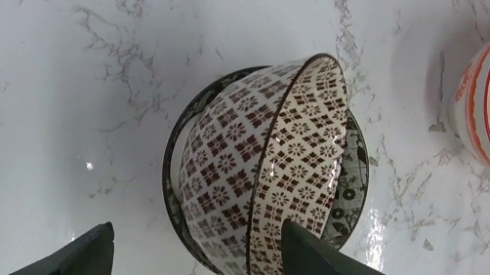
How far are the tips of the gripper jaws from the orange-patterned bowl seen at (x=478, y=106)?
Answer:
about 20.3 centimetres
